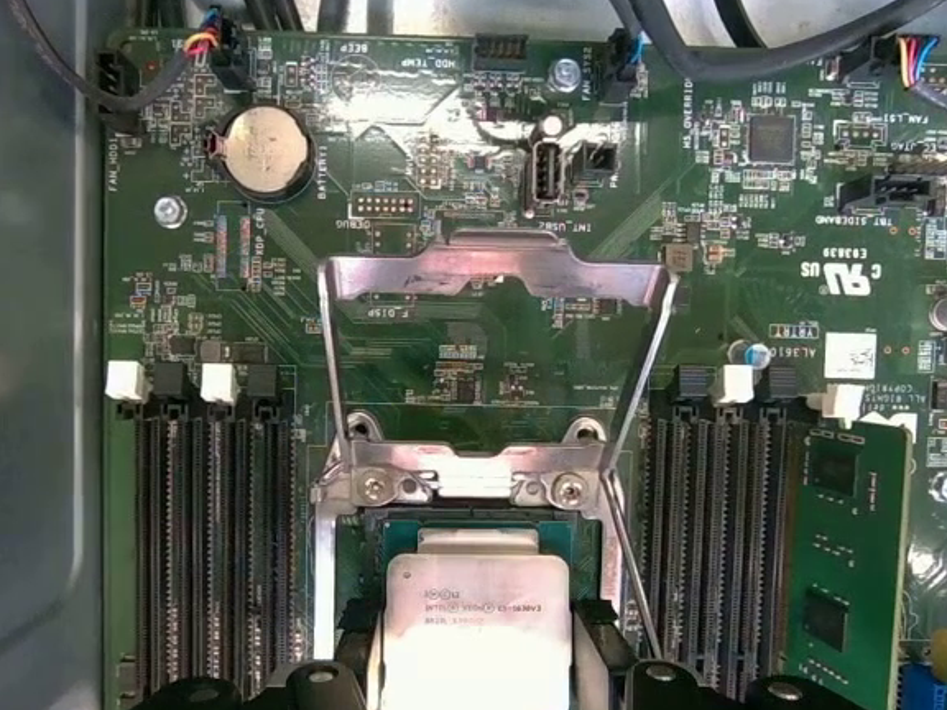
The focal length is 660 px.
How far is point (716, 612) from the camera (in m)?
0.161
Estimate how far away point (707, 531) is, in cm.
16.0
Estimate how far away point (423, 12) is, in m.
0.170
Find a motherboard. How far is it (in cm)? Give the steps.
Pixel: (793, 457)
Edges: (536, 41), (536, 681)
Size in the image = 681 − 41 = 640 px
Actual size ≈ 15.2 cm
Distance from the camera = focal length × actual size ÷ size in the image = 660 × 15.2 ÷ 640 = 15.7 cm
